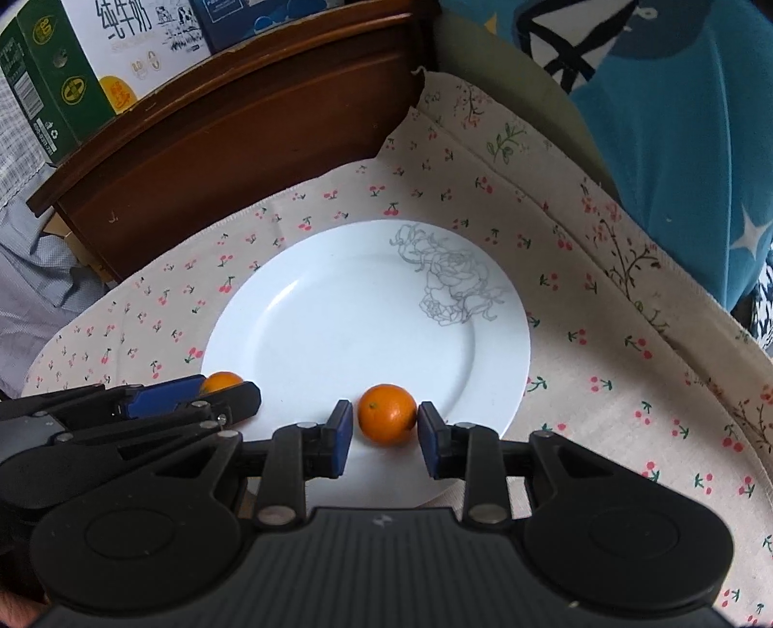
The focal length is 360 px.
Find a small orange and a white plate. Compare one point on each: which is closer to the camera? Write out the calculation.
Small orange: at (387, 406), depth ≈ 16.2 cm
White plate: at (361, 306), depth ≈ 23.3 cm
Depths: 16.2 < 23.3
Closer to the camera: small orange
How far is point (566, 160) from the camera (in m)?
0.16
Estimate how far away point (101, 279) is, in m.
0.52
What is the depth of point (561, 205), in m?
0.18
